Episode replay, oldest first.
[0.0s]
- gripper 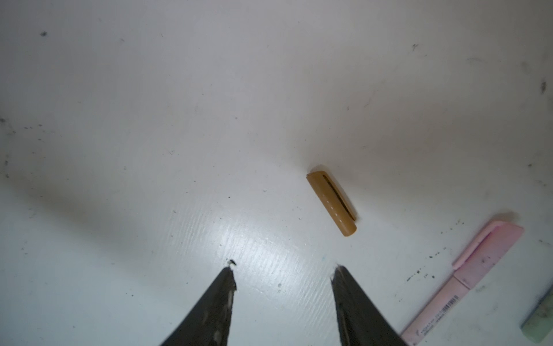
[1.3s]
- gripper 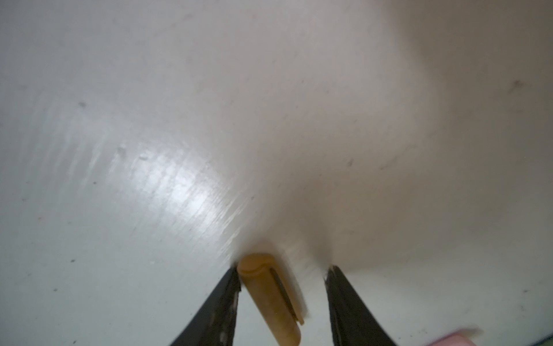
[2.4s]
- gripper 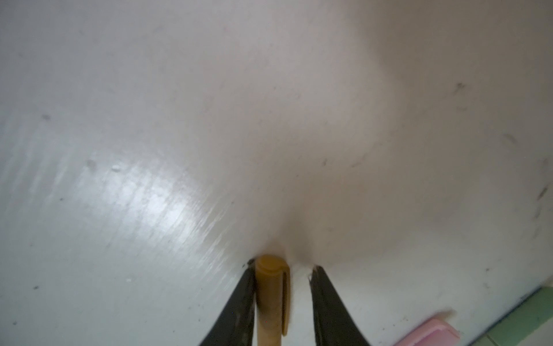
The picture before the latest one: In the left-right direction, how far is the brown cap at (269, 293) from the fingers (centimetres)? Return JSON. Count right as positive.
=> {"right_cm": -0.5}
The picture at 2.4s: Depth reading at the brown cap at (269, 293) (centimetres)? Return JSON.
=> {"estimate_cm": 8.7}
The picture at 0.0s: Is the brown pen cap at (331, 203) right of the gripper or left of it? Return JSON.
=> {"estimate": "right"}
